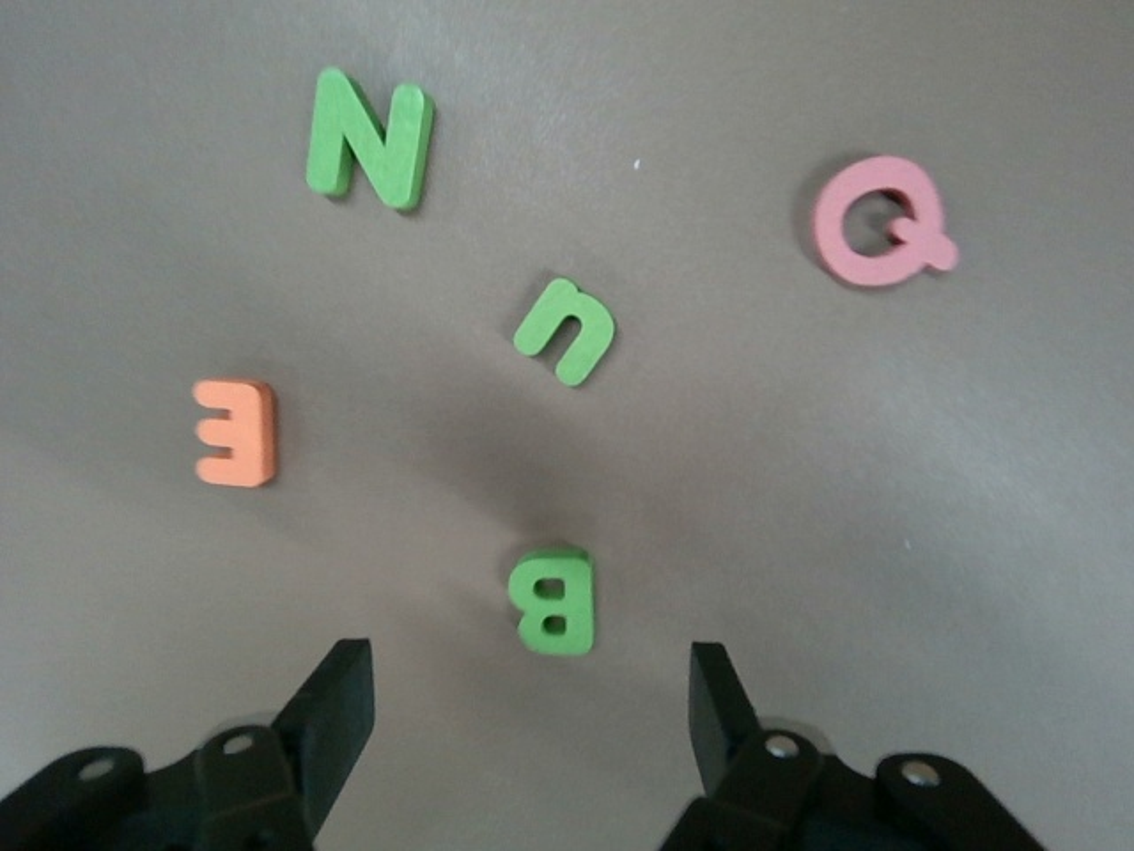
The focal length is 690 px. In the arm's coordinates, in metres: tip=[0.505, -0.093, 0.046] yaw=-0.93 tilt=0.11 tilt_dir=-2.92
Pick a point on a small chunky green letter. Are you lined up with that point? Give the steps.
Small chunky green letter: at (553, 580)
Where the gripper would land: (545, 609)
Error right in the picture ≈ 0.002 m
Error up in the picture ≈ 0.007 m
Picture right, in the arm's axes = (cos(yaw), sin(yaw)) = (cos(-0.93), sin(-0.93)) = (0.598, -0.802)
Picture up, in the arm's axes = (-sin(yaw), cos(yaw)) = (0.802, 0.598)
Move = error right * picture right + error up * picture up = 0.002 * (0.598, -0.802) + 0.007 * (0.802, 0.598) = (0.007, 0.003) m
Target = tip + move = (0.505, -0.093) + (0.007, 0.003) = (0.512, -0.090) m
Length of the move = sqrt(0.007^2 + 0.003^2) = 0.008 m
Lined up (within 0.02 m)? 0.008 < 0.02, so yes
